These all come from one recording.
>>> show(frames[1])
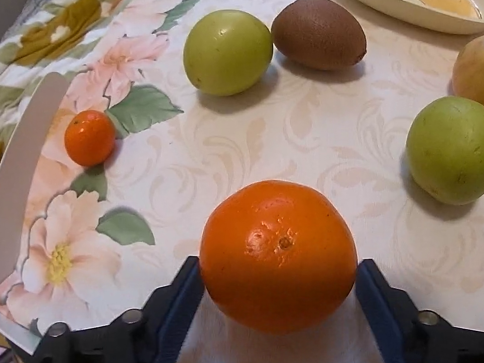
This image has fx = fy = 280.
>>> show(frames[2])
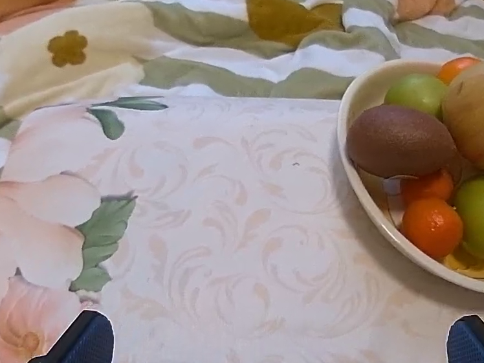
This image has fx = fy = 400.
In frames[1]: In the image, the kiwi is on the right.
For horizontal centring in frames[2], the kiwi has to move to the left.
